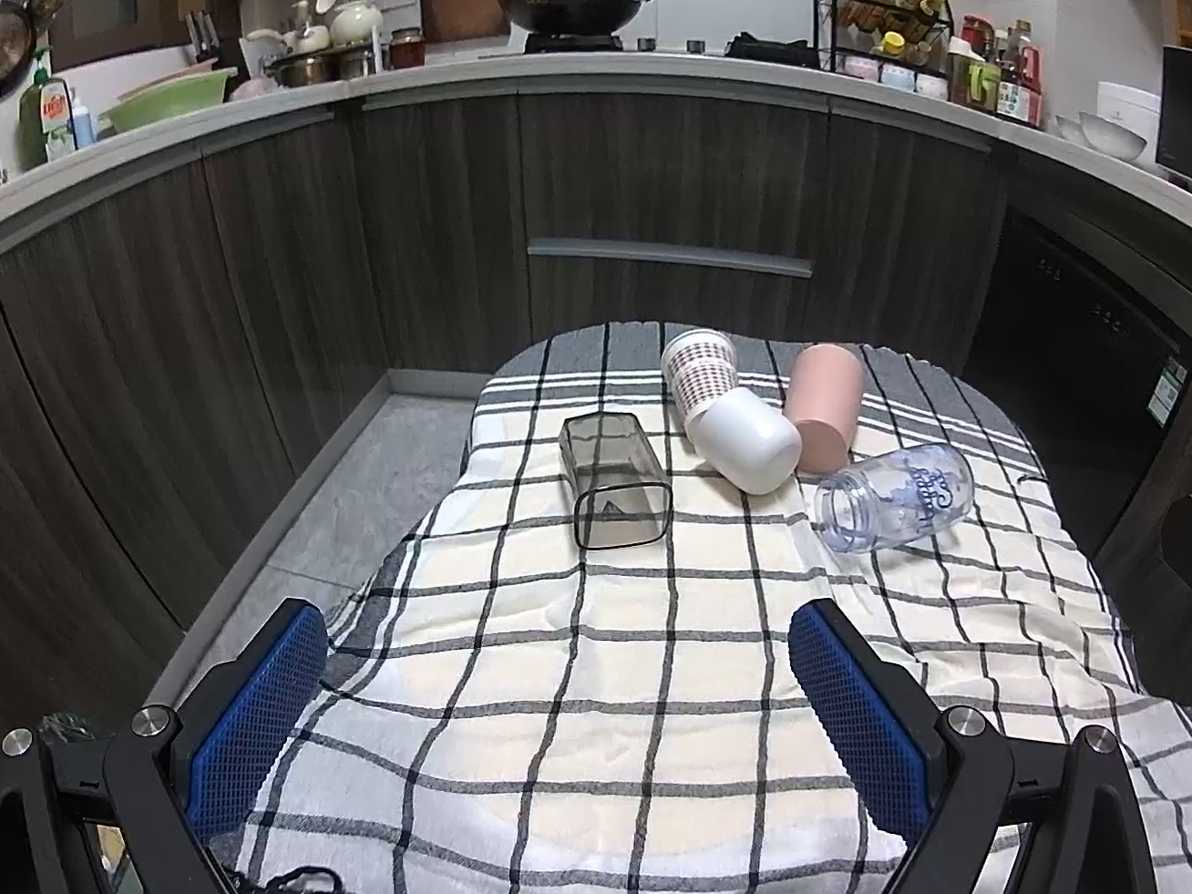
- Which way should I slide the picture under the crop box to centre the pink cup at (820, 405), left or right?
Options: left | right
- left
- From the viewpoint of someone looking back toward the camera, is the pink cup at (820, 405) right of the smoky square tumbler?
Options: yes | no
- no
